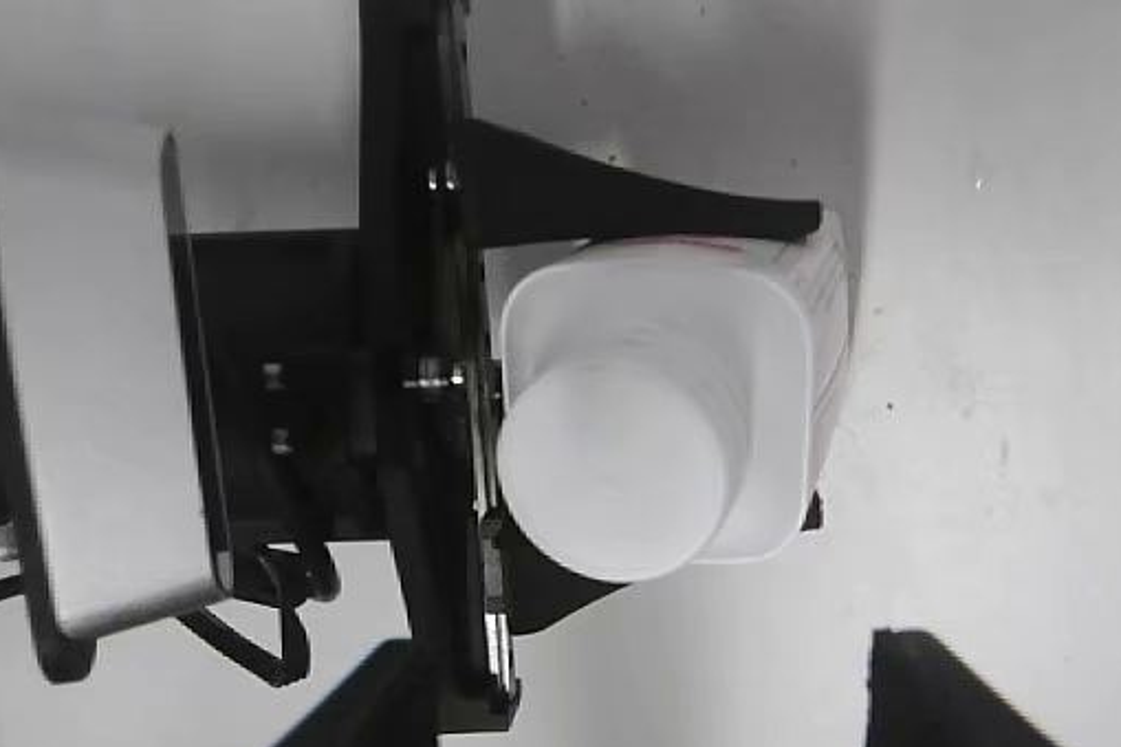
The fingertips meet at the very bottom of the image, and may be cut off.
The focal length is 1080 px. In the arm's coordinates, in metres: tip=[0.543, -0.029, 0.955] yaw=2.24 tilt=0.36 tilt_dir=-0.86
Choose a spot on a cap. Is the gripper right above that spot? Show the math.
Cap: at (611, 468)
Spot straight below the gripper: (802, 459)
Error right in the picture ~ -0.025 m
Error up in the picture ~ 0.006 m
Picture right, in the arm's axes = (cos(yaw), sin(yaw)) = (cos(2.24), sin(2.24)) = (-0.620, 0.784)
Picture up, in the arm's axes = (-sin(yaw), cos(yaw)) = (-0.784, -0.620)
Move = error right * picture right + error up * picture up = -0.025 * (-0.620, 0.784) + 0.006 * (-0.784, -0.620) = (0.011, -0.023) m
Goal = tip + move = (0.543, -0.029) + (0.011, -0.023) = (0.554, -0.052) m
Length of the move = sqrt(0.011**2 + (-0.023)**2) = 0.025 m
Lined up (within 0.02 m)? 0.025 >= 0.02, so no
